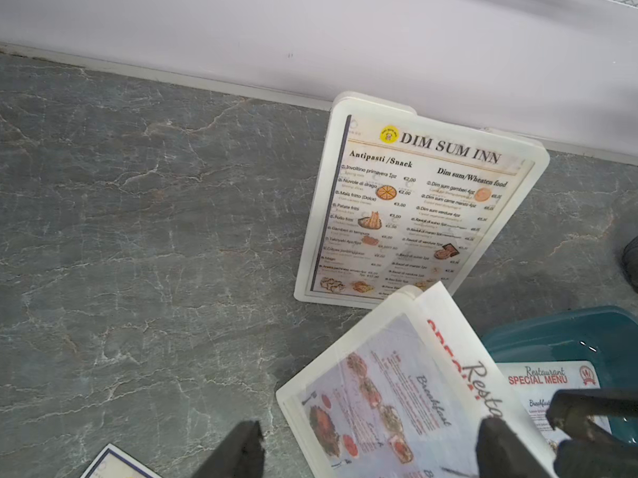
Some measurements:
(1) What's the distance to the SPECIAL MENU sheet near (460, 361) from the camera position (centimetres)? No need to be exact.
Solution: It's roughly 17 cm from the lens.
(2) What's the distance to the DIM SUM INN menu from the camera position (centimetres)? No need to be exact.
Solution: It's roughly 30 cm from the lens.
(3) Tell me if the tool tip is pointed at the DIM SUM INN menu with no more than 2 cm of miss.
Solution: no
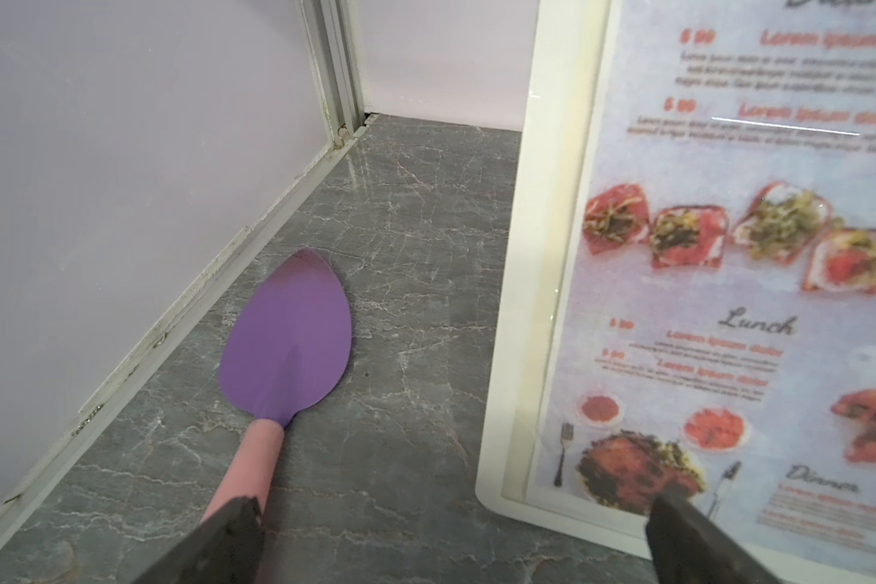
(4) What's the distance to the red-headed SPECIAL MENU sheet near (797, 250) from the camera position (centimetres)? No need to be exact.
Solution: It's roughly 10 cm from the lens.
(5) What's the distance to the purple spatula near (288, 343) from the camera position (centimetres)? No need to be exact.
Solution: It's roughly 23 cm from the lens.
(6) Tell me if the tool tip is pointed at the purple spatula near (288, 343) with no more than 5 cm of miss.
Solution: no
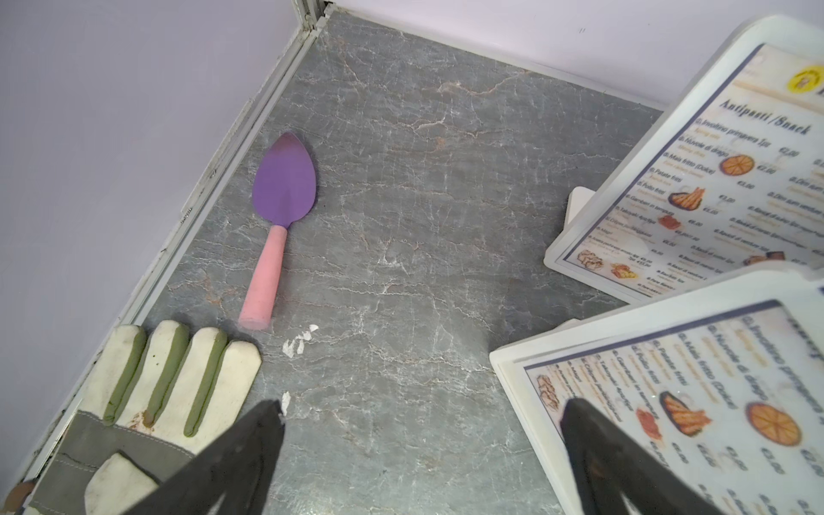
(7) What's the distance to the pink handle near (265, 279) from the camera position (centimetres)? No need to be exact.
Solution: It's roughly 28 cm from the lens.
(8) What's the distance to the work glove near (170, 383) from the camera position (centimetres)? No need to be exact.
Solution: It's roughly 27 cm from the lens.
